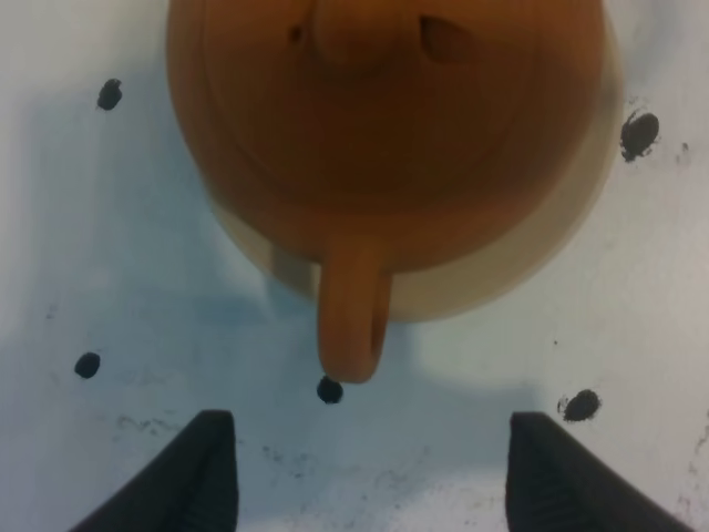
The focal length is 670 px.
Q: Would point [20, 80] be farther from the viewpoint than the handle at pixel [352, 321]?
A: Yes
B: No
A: A
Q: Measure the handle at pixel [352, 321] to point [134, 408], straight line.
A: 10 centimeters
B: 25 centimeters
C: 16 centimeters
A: A
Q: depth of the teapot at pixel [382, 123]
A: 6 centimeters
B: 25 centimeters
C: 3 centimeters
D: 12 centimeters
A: D
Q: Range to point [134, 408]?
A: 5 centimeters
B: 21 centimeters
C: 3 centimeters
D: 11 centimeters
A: B
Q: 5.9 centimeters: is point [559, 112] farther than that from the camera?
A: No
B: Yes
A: B
